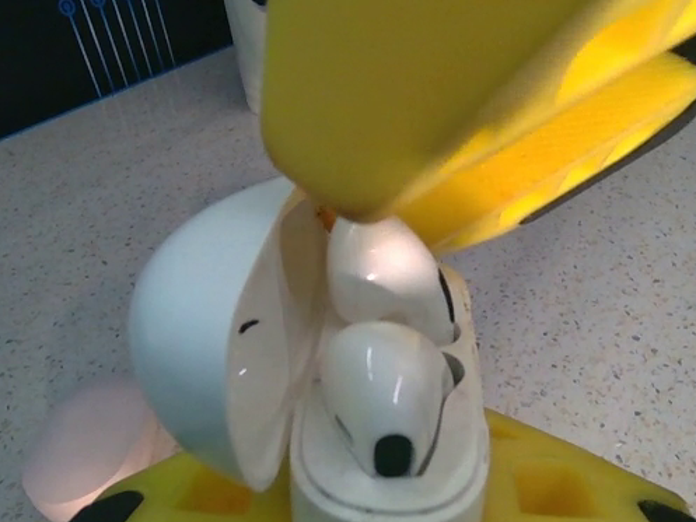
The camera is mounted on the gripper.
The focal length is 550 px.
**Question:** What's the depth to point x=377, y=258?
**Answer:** about 0.058 m

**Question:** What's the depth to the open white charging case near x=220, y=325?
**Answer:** about 0.048 m

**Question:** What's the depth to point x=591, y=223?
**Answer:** about 0.342 m

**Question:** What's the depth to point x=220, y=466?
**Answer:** about 0.052 m

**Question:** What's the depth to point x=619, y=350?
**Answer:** about 0.259 m

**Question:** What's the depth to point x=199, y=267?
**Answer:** about 0.053 m

